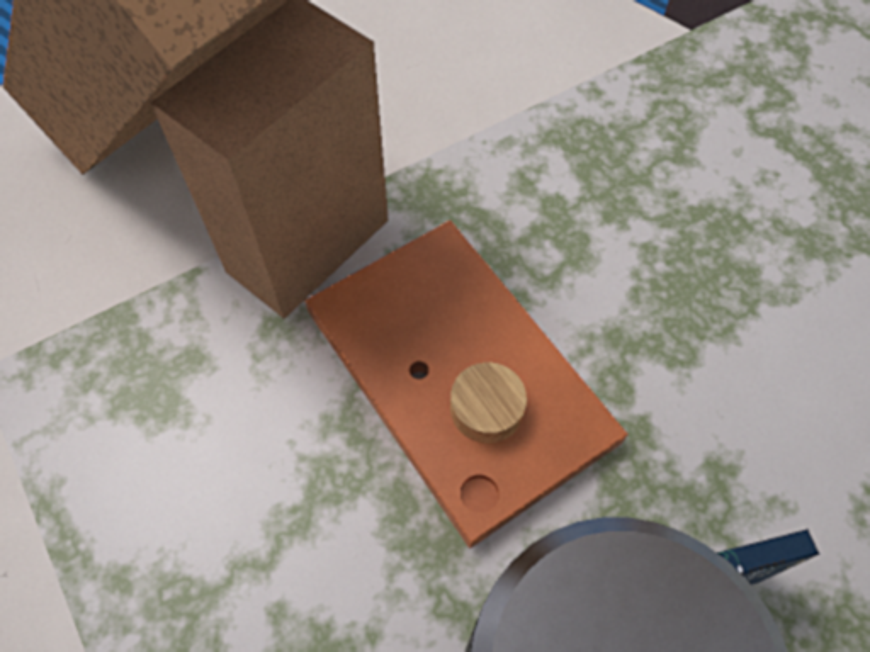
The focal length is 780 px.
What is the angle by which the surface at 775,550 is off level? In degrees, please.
0
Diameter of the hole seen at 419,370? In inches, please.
0.3
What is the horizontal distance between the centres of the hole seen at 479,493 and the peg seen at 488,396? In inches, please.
1.3
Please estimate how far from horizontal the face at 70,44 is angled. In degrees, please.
90
